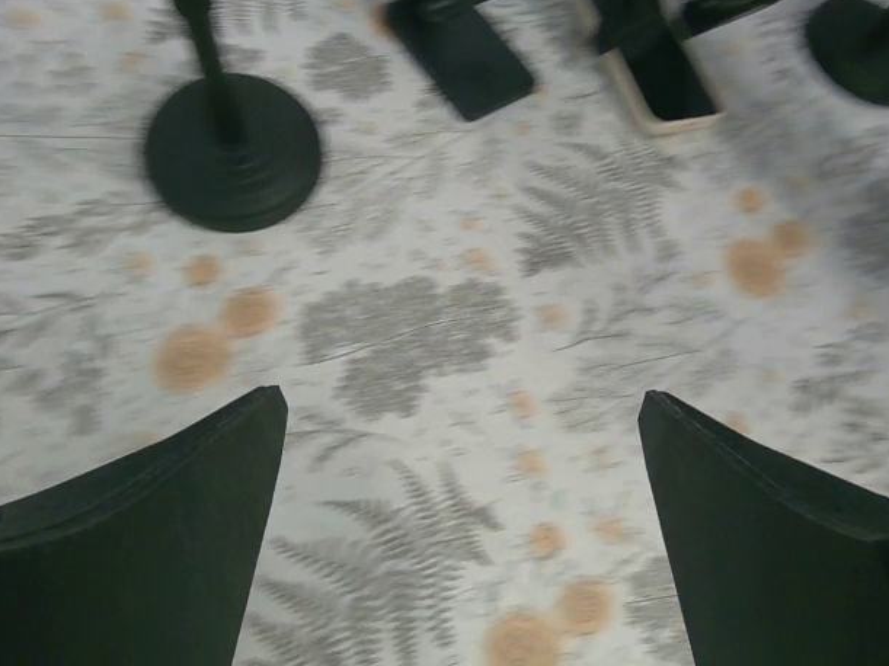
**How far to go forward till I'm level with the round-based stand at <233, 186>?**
Around 8.8 inches.

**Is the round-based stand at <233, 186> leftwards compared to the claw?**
Yes.

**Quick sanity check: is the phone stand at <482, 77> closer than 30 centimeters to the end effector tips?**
No.

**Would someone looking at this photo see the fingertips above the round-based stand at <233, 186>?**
No.

